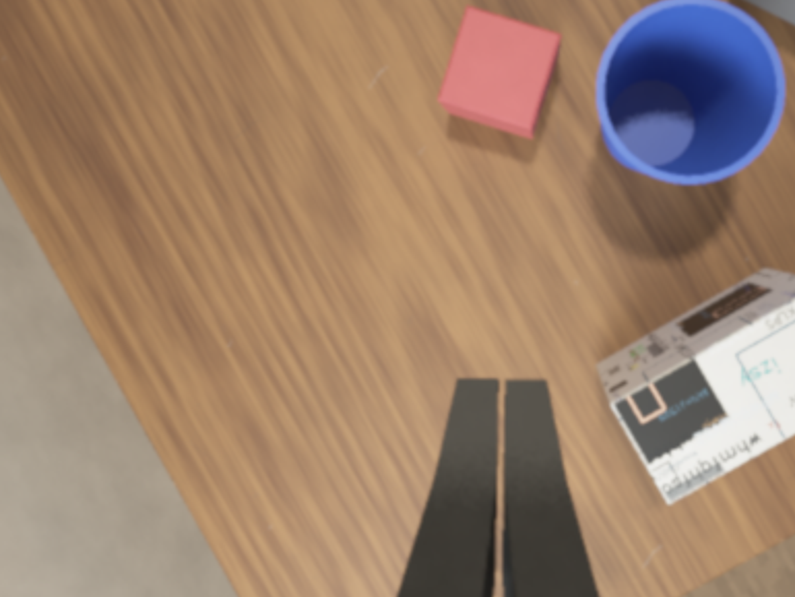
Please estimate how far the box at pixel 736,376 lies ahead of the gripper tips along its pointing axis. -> Close to 151 millimeters.
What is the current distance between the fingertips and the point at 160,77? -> The fingertips are 361 millimeters from the point at 160,77.
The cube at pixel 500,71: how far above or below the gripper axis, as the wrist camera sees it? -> The cube at pixel 500,71 is 2 millimeters up.
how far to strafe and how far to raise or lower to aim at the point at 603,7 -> Slide 53 millimeters to the right and 21 millimeters up.
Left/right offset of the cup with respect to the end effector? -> It's 96 millimeters to the right.
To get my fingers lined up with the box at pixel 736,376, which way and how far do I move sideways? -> Looks like 99 millimeters to the right.
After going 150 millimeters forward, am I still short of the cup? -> yep
